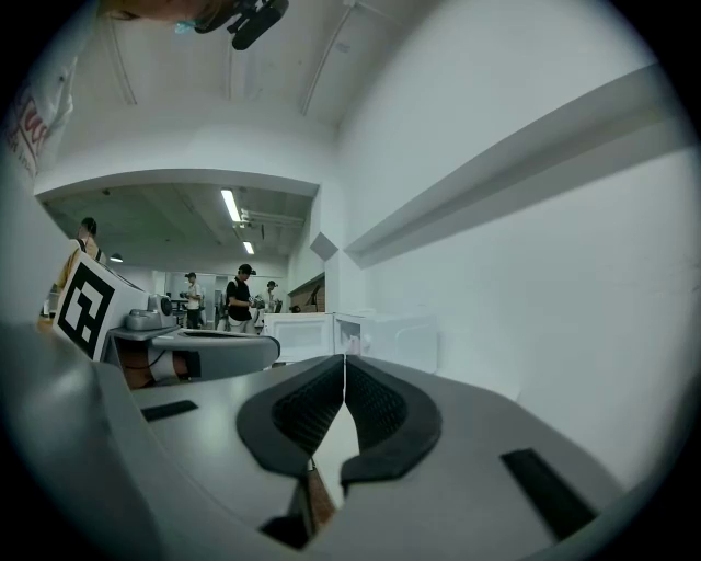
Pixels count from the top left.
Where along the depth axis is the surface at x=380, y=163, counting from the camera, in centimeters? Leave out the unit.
83.0

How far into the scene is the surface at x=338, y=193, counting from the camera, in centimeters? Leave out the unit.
138.7

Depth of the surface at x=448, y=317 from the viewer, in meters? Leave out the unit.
0.625

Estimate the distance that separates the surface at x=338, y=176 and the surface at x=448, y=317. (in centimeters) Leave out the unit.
150.2

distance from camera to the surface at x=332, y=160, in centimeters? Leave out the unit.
152.3

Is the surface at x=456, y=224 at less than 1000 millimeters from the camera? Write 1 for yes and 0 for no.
1

